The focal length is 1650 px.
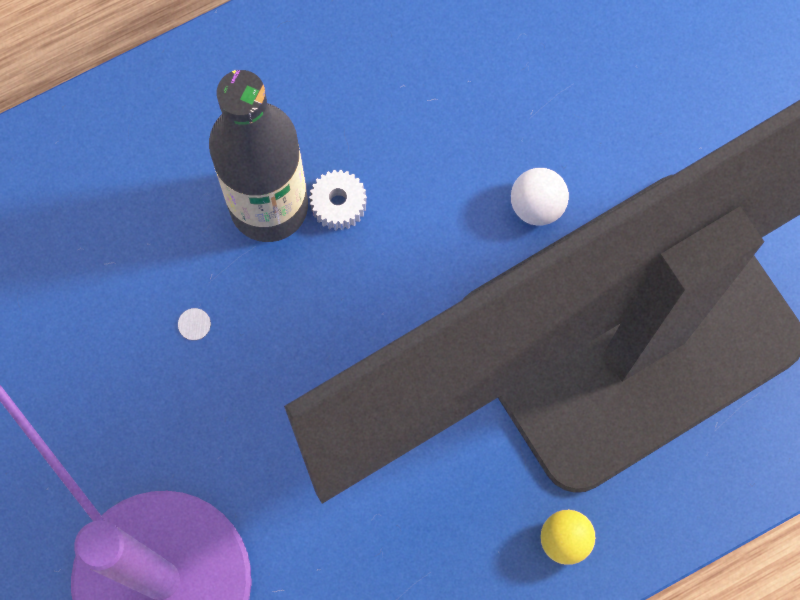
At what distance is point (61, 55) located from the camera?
2004 millimetres

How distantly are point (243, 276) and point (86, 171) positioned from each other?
0.146 m

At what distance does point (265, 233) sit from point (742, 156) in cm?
47.5

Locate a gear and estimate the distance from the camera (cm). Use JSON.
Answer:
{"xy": [335, 188], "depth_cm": 122.9}

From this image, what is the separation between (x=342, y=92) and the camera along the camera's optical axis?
1.266m

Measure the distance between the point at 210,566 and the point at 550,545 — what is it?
240 millimetres

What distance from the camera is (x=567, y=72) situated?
1271 mm

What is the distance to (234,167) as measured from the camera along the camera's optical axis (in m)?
1.091

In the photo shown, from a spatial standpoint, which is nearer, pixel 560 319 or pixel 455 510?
pixel 560 319

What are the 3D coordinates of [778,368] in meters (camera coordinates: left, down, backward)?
(-0.277, 0.050, -1.204)

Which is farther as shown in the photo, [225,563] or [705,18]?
[705,18]

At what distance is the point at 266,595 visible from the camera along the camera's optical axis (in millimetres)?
1173

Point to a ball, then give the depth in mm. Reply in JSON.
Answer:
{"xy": [539, 196], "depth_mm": 1202}

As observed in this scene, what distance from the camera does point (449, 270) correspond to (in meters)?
1.232

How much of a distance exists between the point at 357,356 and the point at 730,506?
0.292m

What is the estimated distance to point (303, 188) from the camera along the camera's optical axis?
46.82 inches

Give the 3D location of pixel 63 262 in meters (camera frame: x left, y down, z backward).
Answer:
(0.252, -0.028, -1.233)

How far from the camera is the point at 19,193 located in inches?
49.05

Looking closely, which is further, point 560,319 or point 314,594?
point 314,594
